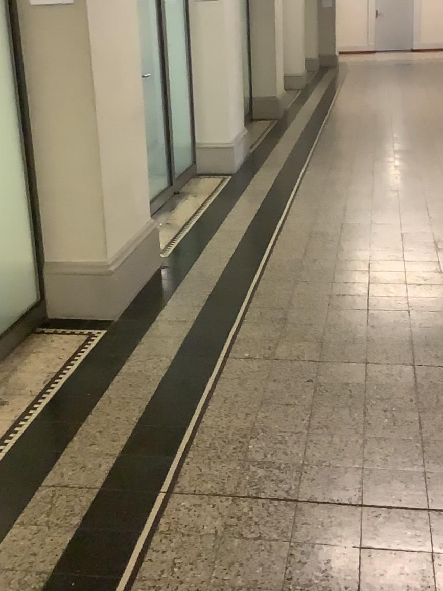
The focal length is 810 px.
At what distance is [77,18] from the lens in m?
3.70

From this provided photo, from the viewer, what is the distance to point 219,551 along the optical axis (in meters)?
2.40

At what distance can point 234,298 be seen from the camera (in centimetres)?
428

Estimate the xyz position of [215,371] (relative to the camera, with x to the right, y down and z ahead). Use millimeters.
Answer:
(-22, 316, 3488)

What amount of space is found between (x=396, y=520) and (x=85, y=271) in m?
2.13

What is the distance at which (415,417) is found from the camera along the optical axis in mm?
3043

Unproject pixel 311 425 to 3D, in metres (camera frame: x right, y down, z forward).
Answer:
(0.33, 0.47, 3.04)

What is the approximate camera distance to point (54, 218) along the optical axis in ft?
13.2

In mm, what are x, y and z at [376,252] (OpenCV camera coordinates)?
(926, -255, 4824)

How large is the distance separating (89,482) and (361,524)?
90 centimetres

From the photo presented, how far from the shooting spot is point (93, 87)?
3.78 m

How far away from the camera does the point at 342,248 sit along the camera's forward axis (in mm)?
4923

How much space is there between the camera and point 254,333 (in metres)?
3.85

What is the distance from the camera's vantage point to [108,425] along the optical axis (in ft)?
10.2
